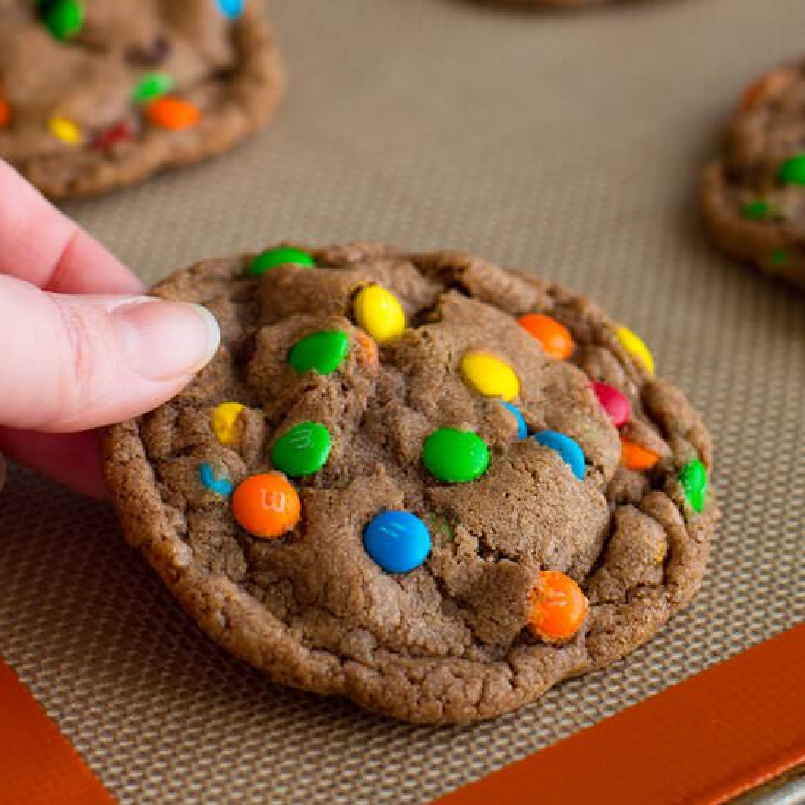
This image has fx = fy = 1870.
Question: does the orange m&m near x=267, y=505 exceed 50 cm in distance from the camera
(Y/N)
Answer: N.

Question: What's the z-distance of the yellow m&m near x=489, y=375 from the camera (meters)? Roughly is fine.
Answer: I'd say 0.27 m.

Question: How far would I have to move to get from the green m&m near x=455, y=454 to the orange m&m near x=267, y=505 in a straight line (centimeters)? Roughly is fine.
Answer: About 3 cm, straight-line.

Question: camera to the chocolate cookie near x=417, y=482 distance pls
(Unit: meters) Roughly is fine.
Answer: I'd say 0.26 m.

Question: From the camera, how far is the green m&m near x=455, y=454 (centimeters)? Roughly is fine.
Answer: Looks like 26 cm.

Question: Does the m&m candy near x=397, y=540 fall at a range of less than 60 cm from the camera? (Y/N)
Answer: Y.

